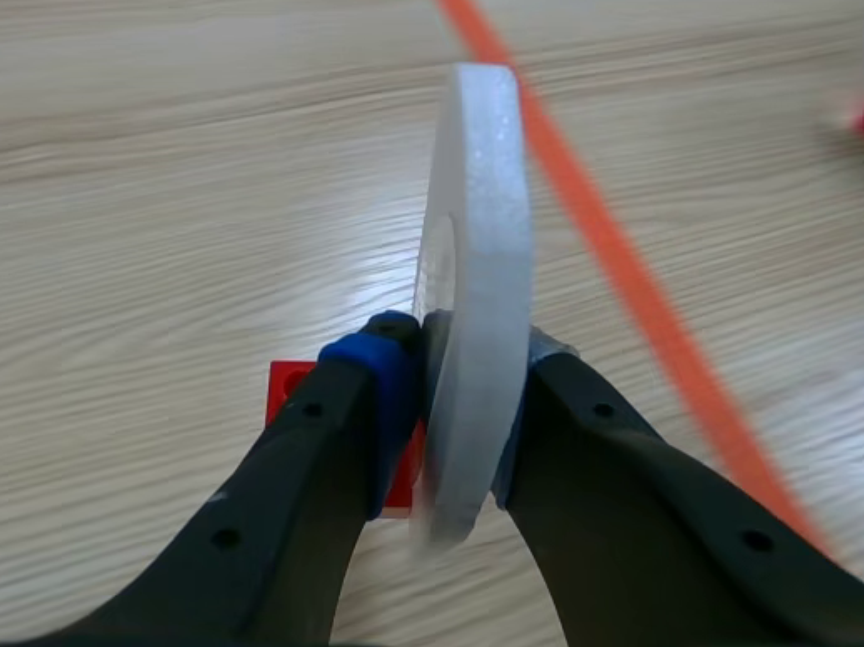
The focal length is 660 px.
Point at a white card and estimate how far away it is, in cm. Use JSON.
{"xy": [476, 269], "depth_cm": 10.7}
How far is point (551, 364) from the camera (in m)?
0.130
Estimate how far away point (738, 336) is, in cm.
26.0
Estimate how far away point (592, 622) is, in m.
0.108
